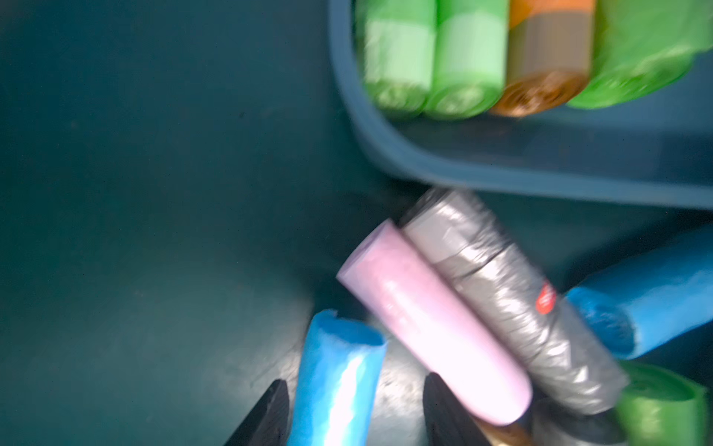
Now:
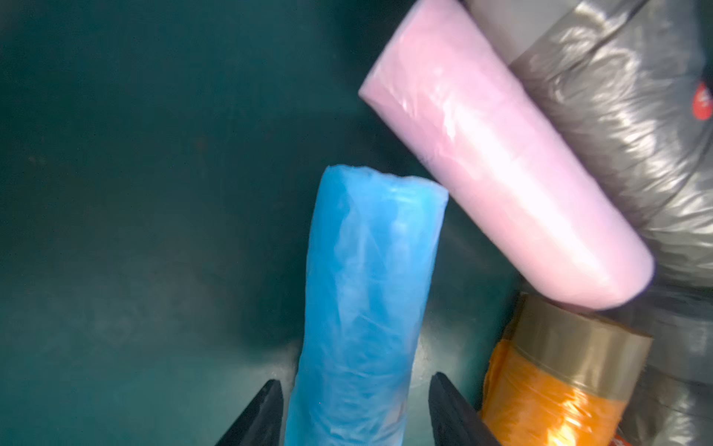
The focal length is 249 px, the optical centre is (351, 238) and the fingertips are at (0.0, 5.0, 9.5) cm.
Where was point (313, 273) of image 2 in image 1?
[301, 388]
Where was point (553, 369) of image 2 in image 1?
out of view
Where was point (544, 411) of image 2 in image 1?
out of view
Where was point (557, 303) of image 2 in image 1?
[476, 418]
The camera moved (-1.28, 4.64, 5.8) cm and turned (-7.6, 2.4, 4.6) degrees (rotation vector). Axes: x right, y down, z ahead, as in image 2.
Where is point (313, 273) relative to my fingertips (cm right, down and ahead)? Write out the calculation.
Match in image 1: (301, 388)
Lens distortion: small, but non-square pixels can throw off triangulation
Depth by eye ≈ 8.5 cm
Right of the camera = (x - centre x) × depth / focal length = (313 - 351) × 8.5 / 249 = -1.3 cm
Down from the camera = (y - centre y) × depth / focal length = (273 - 238) × 8.5 / 249 = 1.2 cm
Offset = (right, down, depth) - fingertips = (-1.3, 1.2, 8.5) - (0.0, 5.0, 9.5) = (-1.3, -3.8, -1.0) cm
Between the fingers? no
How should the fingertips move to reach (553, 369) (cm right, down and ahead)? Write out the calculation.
Match in image 1: out of view, so can't triangulate
Depth by eye ≈ 10.7 cm
Right of the camera ≈ 8.7 cm
Down from the camera ≈ 5.2 cm
Offset = (right, down, depth) - fingertips = (8.7, 5.2, 10.7) - (0.0, 5.0, 9.5) = (8.7, 0.2, 1.2) cm
Between the fingers? no
